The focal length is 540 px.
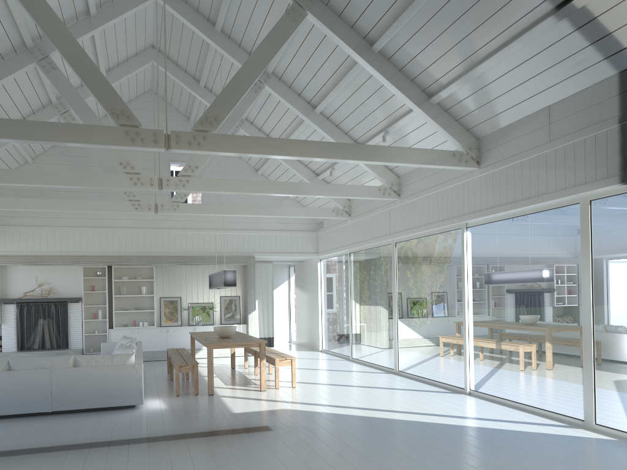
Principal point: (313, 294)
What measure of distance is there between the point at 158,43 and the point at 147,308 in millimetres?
5897

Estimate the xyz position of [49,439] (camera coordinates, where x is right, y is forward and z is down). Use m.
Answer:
(-2.72, 5.57, 1.50)

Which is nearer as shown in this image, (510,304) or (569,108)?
(569,108)

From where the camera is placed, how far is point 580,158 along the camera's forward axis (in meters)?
5.54

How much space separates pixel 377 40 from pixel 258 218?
281 inches

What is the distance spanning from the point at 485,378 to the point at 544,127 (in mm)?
3245

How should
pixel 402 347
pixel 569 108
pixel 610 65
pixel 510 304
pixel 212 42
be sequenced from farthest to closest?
1. pixel 402 347
2. pixel 212 42
3. pixel 510 304
4. pixel 569 108
5. pixel 610 65

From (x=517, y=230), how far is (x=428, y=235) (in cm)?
204

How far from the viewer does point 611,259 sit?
208 inches

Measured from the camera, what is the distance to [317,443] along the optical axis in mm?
5205

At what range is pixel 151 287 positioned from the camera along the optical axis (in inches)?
512

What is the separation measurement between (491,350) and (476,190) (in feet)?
7.10

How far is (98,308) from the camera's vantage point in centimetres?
1254

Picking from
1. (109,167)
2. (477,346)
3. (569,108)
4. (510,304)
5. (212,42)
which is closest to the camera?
(569,108)

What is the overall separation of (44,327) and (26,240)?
77.8 inches

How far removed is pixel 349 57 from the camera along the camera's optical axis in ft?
23.7

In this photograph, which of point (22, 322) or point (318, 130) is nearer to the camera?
point (318, 130)

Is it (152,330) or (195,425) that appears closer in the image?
(195,425)

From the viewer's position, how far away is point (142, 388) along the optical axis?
277 inches

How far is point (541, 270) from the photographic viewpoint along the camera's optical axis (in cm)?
621

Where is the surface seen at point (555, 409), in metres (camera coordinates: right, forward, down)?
(2.70, 6.04, 1.29)

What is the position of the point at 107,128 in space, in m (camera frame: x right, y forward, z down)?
(-2.20, 5.76, -1.77)

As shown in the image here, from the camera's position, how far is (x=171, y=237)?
12.7 metres
